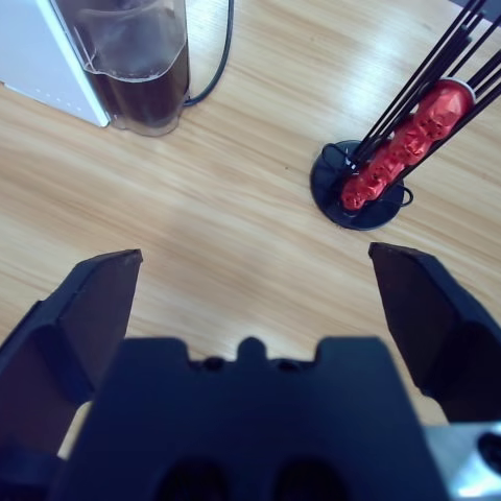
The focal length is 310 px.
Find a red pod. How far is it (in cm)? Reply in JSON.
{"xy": [447, 103], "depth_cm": 19.5}
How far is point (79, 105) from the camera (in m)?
0.313
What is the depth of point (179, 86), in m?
0.308
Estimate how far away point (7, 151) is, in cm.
32.1
